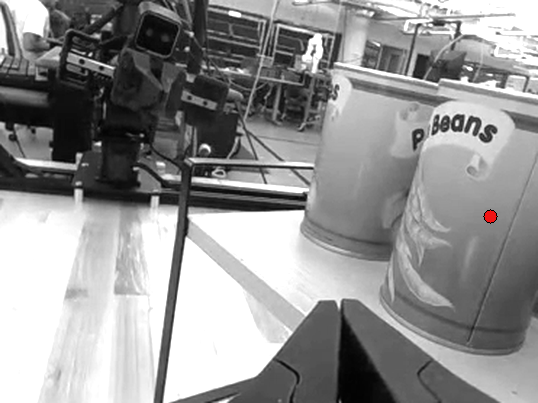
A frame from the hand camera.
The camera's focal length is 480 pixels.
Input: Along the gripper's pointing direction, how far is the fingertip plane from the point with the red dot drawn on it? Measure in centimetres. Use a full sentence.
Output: The forward distance from the fingertips along the gripper's pointing direction to the point with the red dot drawn on it is 6.7 cm.
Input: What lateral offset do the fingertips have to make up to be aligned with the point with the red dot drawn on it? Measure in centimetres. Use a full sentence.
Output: Relative to the jaws, the side-to-side position of the point with the red dot drawn on it is 6.0 cm to the right.
